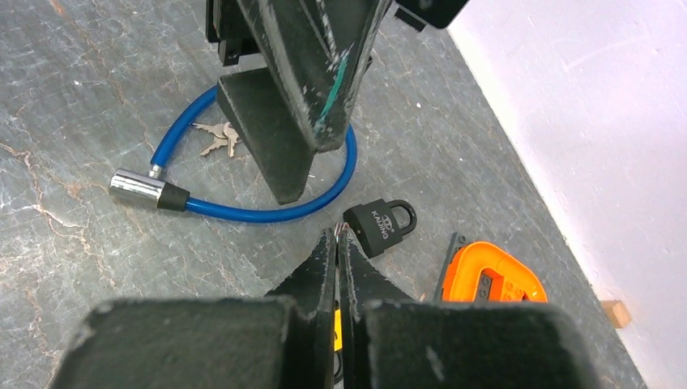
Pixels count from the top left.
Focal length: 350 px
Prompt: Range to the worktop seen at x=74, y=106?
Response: Around 31.6 centimetres.

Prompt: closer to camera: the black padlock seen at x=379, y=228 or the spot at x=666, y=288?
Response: The black padlock seen at x=379, y=228.

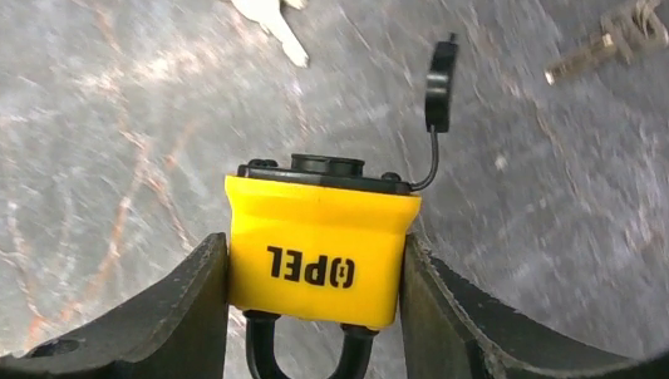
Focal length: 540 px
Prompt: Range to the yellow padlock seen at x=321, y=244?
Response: Around 13.0 centimetres.

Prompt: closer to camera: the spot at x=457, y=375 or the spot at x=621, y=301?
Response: The spot at x=457, y=375.

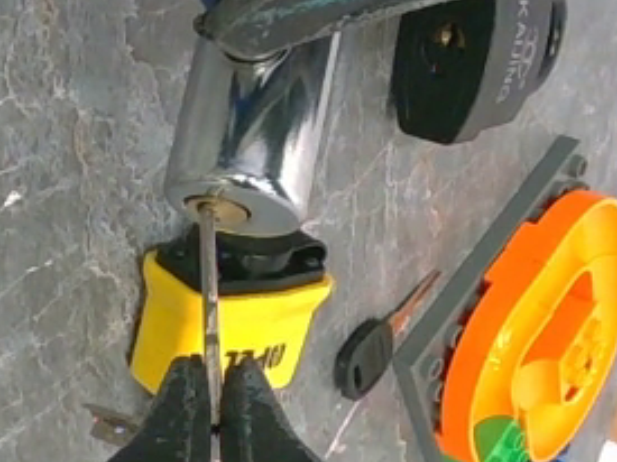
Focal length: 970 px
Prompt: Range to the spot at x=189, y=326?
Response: Around 23.2 centimetres.

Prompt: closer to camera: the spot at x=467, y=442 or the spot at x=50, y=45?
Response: The spot at x=50, y=45.

